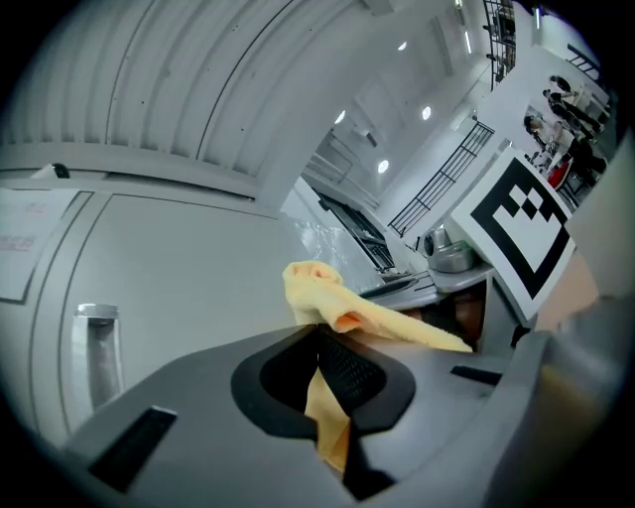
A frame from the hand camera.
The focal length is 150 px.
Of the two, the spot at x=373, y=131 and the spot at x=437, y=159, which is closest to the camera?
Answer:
It's the spot at x=373, y=131.
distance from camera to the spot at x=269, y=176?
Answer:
About 1037 mm from the camera.
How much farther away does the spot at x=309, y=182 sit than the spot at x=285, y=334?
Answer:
Estimated 3787 mm.
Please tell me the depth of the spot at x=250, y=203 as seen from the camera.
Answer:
Roughly 1126 mm from the viewpoint.
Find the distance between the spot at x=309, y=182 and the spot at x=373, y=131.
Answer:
I'd say 2908 mm.
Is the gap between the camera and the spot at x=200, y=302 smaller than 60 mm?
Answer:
nope
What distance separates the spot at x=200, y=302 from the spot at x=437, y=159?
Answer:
approx 7898 mm
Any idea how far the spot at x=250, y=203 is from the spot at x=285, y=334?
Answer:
Looks like 1240 mm.
